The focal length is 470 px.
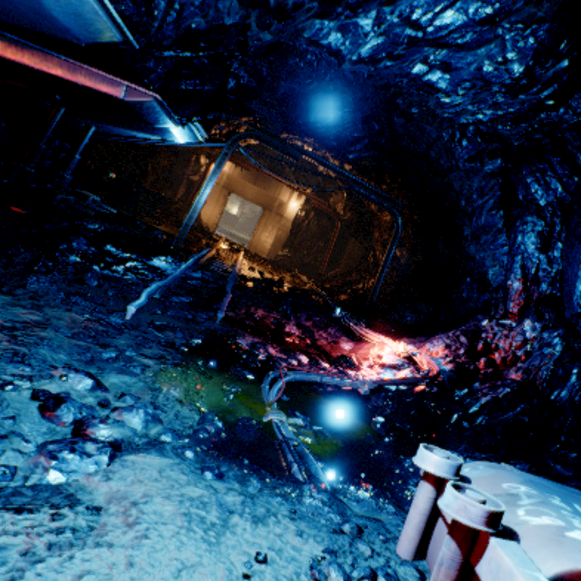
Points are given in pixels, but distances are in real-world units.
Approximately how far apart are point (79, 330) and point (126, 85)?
9.60 ft

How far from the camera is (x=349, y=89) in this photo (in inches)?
345

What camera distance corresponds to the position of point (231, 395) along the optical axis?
4253 mm

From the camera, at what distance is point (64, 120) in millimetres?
10720

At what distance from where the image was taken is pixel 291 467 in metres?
3.27

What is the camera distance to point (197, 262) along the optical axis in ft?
35.6

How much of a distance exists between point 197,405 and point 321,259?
820 inches

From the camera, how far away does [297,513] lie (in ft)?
8.38

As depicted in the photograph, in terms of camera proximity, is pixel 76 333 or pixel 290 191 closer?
pixel 76 333

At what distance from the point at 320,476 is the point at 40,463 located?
178 cm

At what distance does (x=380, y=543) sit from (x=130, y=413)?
1.67 m

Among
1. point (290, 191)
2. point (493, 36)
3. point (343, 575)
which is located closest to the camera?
point (343, 575)

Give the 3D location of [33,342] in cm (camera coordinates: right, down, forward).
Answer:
(-171, 38, 343)

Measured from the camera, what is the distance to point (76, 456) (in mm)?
2331

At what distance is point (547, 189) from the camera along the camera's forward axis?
7.07m

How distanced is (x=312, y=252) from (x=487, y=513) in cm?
2284

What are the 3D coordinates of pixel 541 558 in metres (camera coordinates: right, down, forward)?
(0.99, 1.05, 1.64)

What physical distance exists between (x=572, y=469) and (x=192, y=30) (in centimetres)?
547

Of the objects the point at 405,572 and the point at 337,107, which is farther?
the point at 337,107

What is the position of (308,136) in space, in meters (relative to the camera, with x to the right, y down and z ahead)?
(0.46, -3.27, 10.78)

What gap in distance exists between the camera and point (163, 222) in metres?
17.7

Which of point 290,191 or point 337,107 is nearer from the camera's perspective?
point 337,107

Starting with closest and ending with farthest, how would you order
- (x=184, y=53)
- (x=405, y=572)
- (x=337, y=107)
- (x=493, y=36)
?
1. (x=405, y=572)
2. (x=493, y=36)
3. (x=184, y=53)
4. (x=337, y=107)
